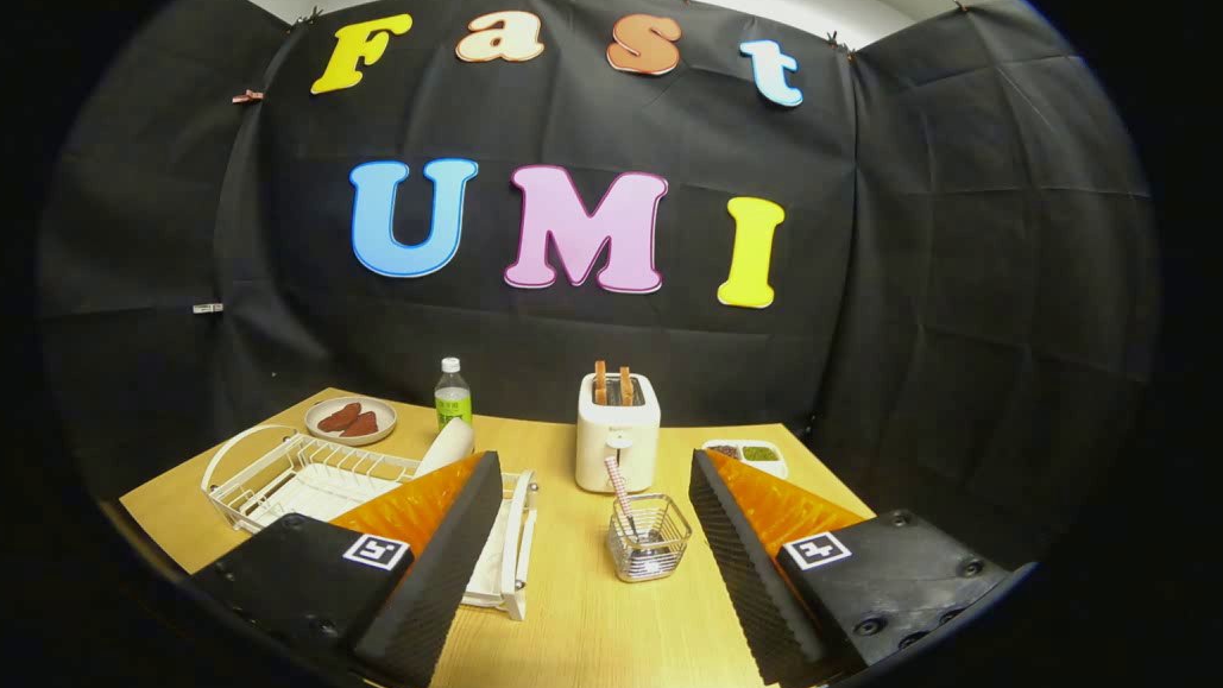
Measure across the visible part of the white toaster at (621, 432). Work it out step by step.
Real size ≈ 11.6 cm
Edges: (577, 430), (657, 435)
Apparent size = √((657 - 577)² + (435 - 430)²) = 80 px
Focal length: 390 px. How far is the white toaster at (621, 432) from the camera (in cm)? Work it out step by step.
Depth = focal length × real size / apparent size = 390 × 11.6 / 80 = 56.5 cm
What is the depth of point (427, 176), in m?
0.795
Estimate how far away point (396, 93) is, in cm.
75.6
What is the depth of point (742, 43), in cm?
85.1
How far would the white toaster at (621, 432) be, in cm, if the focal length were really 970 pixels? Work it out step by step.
Depth = focal length × real size / apparent size = 970 × 11.6 / 80 = 140.7 cm
